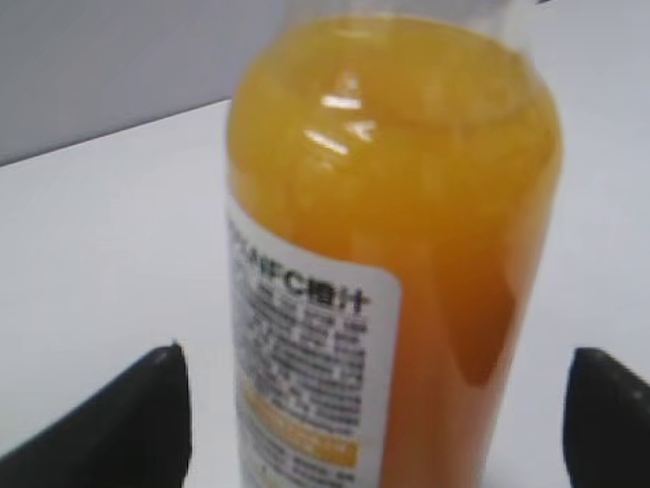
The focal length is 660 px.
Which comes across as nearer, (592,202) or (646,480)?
(646,480)

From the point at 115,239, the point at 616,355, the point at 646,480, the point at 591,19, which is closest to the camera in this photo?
the point at 646,480

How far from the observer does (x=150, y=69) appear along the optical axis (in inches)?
15.72

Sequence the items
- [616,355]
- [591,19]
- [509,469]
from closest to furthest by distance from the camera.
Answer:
1. [509,469]
2. [616,355]
3. [591,19]

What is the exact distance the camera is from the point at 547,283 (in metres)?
0.29

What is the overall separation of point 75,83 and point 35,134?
0.04 m

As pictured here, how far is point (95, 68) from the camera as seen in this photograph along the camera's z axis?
0.38 meters

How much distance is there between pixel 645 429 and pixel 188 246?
9.84 inches

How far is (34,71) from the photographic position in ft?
1.18

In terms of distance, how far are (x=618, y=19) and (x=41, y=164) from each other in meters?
0.48

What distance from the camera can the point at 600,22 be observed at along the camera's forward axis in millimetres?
556

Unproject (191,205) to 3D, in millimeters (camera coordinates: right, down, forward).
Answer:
(-67, -20, 341)

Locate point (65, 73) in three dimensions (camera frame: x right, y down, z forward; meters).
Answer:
(-0.141, -0.093, 0.371)

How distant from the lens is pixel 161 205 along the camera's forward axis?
0.34 metres

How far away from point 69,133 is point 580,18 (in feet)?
1.40

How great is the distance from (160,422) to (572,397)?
0.224ft

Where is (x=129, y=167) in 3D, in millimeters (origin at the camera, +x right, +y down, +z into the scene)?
(-105, -41, 364)

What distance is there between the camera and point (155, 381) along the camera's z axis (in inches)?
4.12

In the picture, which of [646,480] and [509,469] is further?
[509,469]

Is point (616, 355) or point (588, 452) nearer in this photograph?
point (588, 452)

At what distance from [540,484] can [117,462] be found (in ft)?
0.52

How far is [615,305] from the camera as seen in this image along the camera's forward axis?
0.28 meters

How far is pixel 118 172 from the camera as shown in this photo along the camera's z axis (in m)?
0.36
